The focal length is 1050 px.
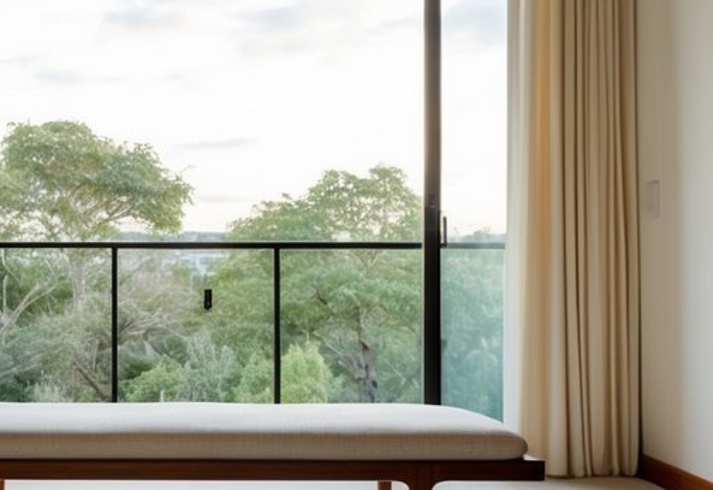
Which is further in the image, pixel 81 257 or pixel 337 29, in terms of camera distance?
pixel 337 29

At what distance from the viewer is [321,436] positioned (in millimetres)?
2554

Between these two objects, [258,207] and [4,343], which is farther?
[258,207]

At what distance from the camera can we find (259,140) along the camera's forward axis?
7434 millimetres

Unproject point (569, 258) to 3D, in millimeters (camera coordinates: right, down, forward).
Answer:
(830, 54, 4414)

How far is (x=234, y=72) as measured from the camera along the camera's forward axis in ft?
24.5

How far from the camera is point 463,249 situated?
4522 mm

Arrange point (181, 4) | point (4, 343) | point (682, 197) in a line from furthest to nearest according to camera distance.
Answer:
point (181, 4), point (4, 343), point (682, 197)

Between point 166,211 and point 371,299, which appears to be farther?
point 166,211

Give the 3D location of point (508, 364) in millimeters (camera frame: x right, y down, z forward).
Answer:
(600, 489, 4449)

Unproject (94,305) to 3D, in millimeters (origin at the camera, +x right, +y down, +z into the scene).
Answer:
(-1554, 358, 6052)

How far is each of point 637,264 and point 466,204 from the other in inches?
28.0

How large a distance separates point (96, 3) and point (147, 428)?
5.36 meters

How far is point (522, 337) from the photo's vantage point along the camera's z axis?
441 centimetres

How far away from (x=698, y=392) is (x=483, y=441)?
1693mm

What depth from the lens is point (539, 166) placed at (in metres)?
4.42

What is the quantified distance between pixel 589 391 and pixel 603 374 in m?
0.09

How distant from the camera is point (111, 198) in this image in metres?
7.35

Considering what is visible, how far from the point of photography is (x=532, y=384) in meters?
4.42

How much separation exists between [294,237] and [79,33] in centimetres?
213

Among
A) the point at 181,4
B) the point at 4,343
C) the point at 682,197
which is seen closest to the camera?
the point at 682,197

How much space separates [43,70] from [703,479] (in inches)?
201

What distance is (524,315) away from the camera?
4395 mm
